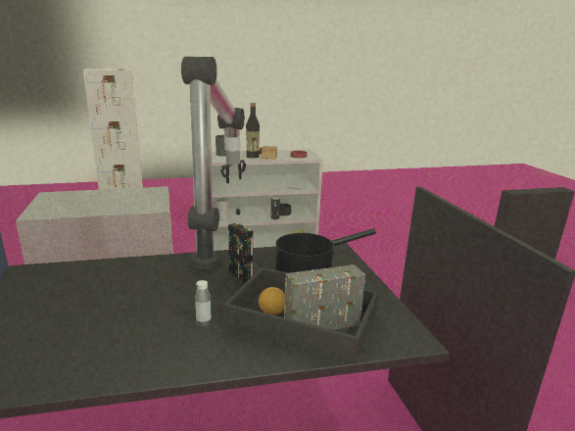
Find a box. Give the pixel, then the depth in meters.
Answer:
(325, 297), 1.233 meters

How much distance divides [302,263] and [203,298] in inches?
14.90

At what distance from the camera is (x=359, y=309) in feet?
4.221

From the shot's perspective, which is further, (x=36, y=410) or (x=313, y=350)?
(x=313, y=350)

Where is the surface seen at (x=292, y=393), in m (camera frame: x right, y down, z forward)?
(0.024, 0.843, 2.120)

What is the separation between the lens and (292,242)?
166.3cm

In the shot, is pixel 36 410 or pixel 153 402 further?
pixel 153 402

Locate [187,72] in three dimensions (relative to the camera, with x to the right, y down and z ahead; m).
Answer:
(-0.308, -0.437, 1.406)

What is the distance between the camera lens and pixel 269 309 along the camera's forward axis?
1300mm

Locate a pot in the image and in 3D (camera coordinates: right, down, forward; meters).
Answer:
(310,248), at (0.082, 0.122, 1.676)

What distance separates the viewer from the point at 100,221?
252.6 cm

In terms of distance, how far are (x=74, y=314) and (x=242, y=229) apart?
57.5 cm

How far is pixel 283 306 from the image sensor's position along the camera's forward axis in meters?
1.310

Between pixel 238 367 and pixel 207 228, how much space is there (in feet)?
1.913

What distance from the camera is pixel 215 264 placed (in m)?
1.612

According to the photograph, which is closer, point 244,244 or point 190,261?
point 244,244

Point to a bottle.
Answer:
[203, 304]

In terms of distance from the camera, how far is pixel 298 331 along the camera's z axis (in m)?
1.183

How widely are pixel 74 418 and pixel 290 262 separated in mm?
1260

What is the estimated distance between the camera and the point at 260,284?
4.784 feet
